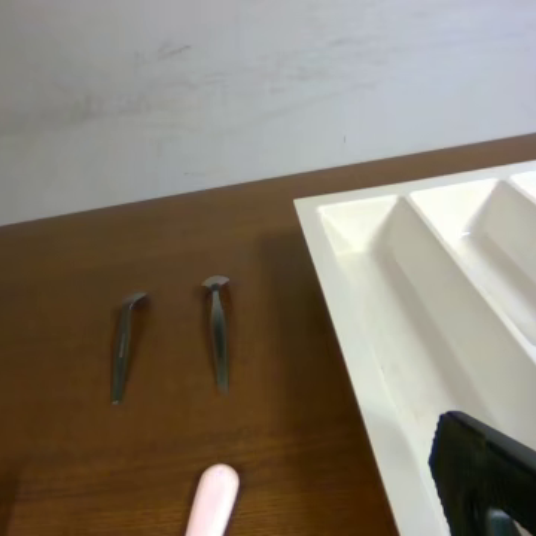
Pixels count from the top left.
How far left/right, up/down and in/out from the fingertips is the pink-handled utensil at pixel x=216, y=490? No need to be exact.

Right 5 mm, down 147 mm, forward 108 mm

How far is the grey utensil at pixel x=213, y=283 from me, looking through this camera? No need to be exact.

431 mm

How far apart sideways are the gripper tips and the grey utensil at pixel x=213, y=283, and in what direction? No need to be exact.

Right 5 mm

